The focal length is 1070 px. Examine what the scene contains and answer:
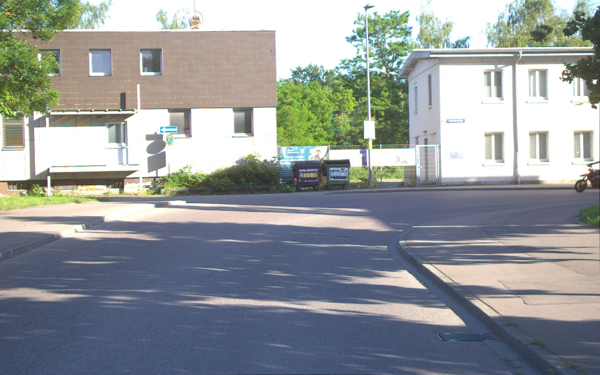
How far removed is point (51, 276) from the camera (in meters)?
14.6

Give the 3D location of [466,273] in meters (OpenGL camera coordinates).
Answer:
(2.13, -1.14, -13.55)

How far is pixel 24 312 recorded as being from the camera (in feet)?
36.6

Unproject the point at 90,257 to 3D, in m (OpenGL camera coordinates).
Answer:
(-3.34, -1.18, -17.27)

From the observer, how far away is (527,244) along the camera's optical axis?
55.8 feet

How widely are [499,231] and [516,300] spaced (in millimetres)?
9372

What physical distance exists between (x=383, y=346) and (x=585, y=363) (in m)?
1.88

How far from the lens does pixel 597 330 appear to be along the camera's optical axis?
908cm

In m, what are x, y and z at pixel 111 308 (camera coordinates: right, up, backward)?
(-1.95, -1.30, -11.21)

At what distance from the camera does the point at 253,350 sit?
28.6 feet

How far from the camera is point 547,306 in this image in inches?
413

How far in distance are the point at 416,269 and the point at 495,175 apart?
124 ft

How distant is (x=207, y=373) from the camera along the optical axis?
7822 millimetres

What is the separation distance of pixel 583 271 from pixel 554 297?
2.47 meters

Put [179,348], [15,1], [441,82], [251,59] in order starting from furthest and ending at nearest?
[441,82], [251,59], [15,1], [179,348]

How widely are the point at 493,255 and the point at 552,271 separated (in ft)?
7.29

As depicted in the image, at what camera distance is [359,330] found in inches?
385

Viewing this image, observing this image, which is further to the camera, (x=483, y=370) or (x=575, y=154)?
(x=575, y=154)

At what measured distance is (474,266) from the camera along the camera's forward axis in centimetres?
1440

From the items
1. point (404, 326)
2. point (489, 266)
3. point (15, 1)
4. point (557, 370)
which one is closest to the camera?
point (557, 370)

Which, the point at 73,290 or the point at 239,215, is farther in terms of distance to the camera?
the point at 239,215

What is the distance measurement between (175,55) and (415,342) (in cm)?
4195
